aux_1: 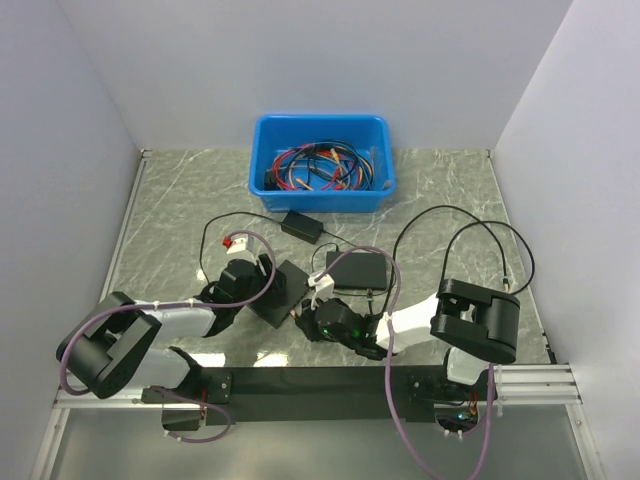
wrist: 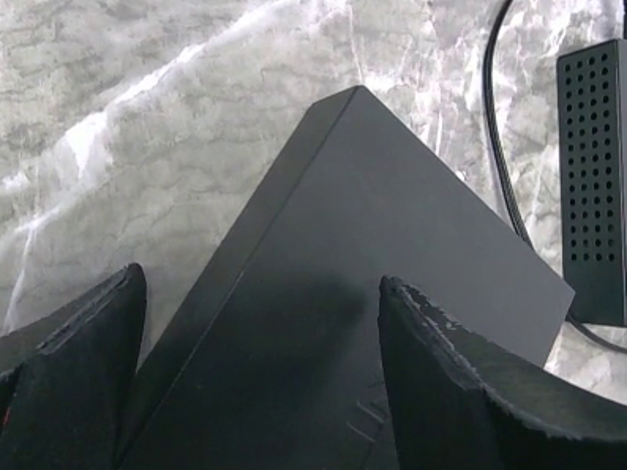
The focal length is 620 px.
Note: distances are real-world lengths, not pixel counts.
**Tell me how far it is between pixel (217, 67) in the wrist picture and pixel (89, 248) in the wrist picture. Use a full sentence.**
The segment joining pixel (217, 67) in the wrist picture and pixel (89, 248) in the wrist picture has a length of 5.9 cm.

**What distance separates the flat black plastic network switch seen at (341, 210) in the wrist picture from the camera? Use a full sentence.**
The camera sees the flat black plastic network switch seen at (341, 210) in the wrist picture at a depth of 15.2 cm.

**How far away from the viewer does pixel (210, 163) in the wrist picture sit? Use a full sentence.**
Measured from the camera, pixel (210, 163) in the wrist picture is 16.3 cm away.

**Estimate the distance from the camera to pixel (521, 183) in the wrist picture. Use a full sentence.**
Pixel (521, 183) in the wrist picture sits 22.3 cm from the camera.

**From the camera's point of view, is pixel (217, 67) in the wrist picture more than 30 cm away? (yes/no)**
No.

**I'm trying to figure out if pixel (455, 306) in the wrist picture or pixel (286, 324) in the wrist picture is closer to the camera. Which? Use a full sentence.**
Out of pixel (455, 306) in the wrist picture and pixel (286, 324) in the wrist picture, closest to the camera is pixel (286, 324) in the wrist picture.

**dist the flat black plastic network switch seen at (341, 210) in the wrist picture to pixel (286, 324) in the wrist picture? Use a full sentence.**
The real-world distance between the flat black plastic network switch seen at (341, 210) in the wrist picture and pixel (286, 324) in the wrist picture is approximately 3.1 cm.

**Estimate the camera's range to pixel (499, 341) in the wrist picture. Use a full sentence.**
The estimated depth of pixel (499, 341) in the wrist picture from the camera is 17.9 cm.

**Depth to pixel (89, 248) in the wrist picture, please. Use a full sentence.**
Measured from the camera, pixel (89, 248) in the wrist picture is 14.7 cm away.

